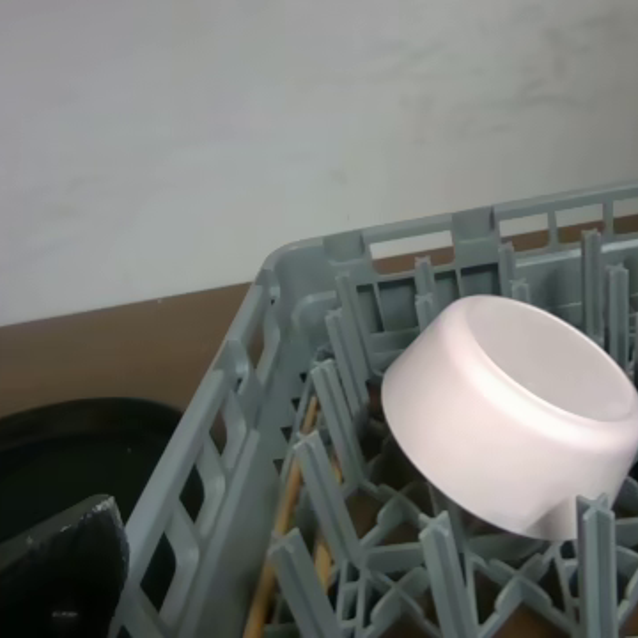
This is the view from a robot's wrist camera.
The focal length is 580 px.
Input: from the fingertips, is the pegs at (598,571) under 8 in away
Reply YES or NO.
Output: YES.
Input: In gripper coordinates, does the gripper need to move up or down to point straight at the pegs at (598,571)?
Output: Down.
